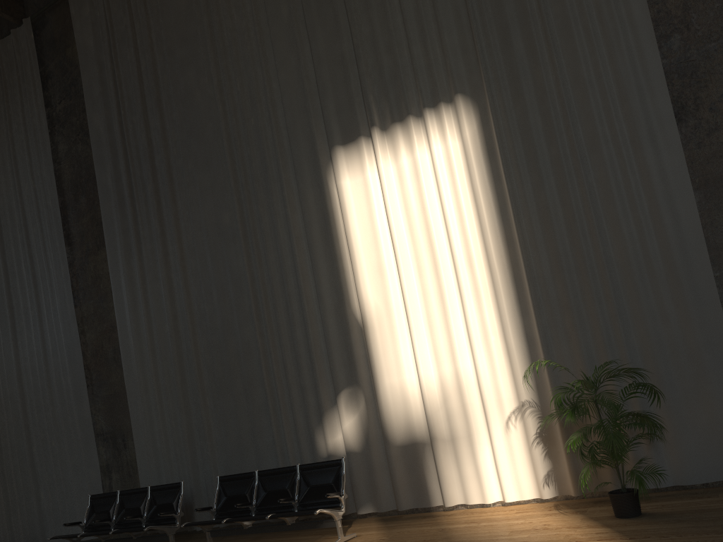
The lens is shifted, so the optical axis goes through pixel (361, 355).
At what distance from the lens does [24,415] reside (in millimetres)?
10416

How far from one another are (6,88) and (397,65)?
756cm

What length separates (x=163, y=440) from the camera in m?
8.85

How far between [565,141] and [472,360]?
7.90 ft

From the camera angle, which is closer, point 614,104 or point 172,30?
point 614,104

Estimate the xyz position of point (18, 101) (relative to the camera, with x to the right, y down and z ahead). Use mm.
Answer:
(-5798, -4271, 10474)

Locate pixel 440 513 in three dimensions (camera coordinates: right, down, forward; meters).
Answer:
(0.88, 1.78, 6.95)

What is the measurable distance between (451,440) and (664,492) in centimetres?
214

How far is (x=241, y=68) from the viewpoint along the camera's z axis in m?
8.17

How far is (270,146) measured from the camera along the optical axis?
7966 mm

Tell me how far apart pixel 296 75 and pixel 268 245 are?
2.13 m

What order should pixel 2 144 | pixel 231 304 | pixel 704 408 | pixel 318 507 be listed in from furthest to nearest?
pixel 2 144 → pixel 231 304 → pixel 318 507 → pixel 704 408

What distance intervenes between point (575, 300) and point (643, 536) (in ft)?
7.98

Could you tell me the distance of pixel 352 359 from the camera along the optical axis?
7354 mm

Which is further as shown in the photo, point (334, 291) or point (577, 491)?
point (334, 291)

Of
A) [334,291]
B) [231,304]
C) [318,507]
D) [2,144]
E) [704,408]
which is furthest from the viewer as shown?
[2,144]

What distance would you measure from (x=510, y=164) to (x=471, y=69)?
1157 millimetres

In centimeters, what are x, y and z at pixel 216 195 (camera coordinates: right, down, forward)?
(-196, -215, 838)

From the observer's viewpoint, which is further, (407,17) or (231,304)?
(231,304)

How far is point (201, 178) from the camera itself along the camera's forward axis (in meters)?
8.48

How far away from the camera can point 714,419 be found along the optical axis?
5.61 metres

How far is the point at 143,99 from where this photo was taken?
29.6 feet

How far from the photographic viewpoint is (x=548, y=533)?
518cm
